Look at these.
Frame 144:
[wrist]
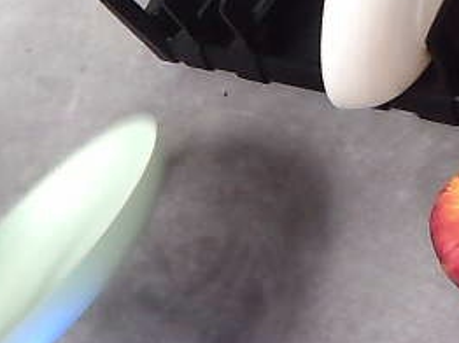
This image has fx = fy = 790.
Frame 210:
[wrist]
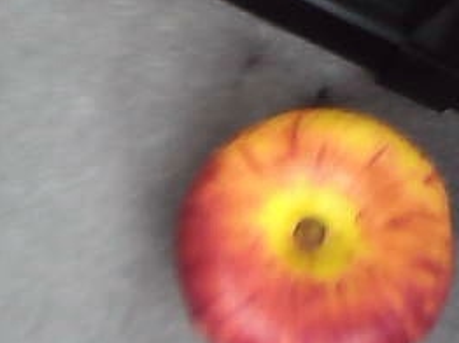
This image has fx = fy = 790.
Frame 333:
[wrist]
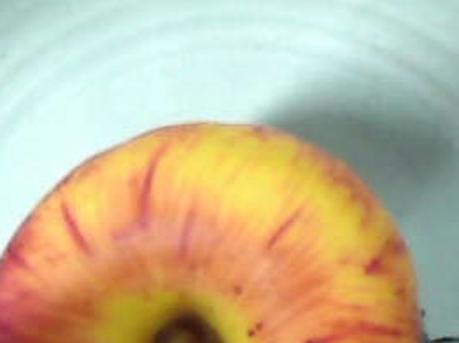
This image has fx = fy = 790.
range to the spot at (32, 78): 19.0 cm
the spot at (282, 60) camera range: 18.6 cm
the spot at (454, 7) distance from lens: 16.5 cm
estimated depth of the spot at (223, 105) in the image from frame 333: 18.9 cm
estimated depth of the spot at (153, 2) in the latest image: 18.4 cm
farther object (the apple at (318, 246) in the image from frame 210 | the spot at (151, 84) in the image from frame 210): the spot at (151, 84) in the image from frame 210
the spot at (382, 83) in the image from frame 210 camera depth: 25.1 cm
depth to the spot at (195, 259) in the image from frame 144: 49.6 cm
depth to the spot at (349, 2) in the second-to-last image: 24.1 cm
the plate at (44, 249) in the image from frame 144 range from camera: 45.5 cm
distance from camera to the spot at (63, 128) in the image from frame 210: 24.5 cm
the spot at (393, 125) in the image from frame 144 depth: 46.8 cm
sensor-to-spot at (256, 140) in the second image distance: 19.2 cm
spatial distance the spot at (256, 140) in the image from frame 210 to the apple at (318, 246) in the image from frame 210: 2.9 cm
